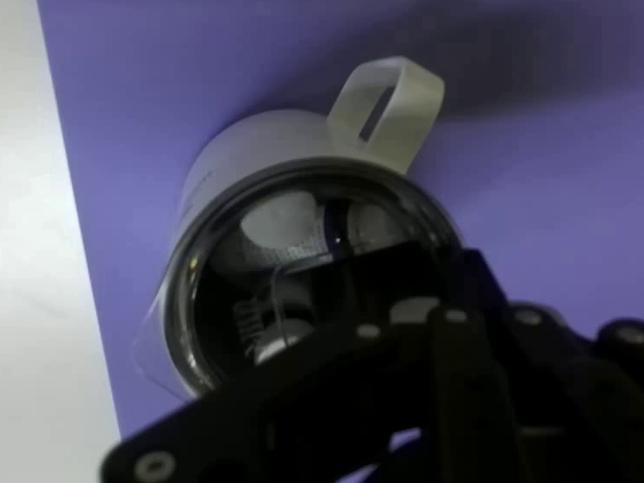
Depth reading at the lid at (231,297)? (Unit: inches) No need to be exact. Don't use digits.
Seven inches.

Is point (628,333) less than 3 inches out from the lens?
No.

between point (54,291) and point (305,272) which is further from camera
Point (54,291).

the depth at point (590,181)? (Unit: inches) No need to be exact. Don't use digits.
Eleven inches.

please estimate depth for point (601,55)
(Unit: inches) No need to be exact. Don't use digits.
Ten inches.

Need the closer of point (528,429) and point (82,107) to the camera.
Point (528,429).

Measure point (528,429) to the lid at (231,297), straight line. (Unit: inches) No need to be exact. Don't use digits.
Four inches.

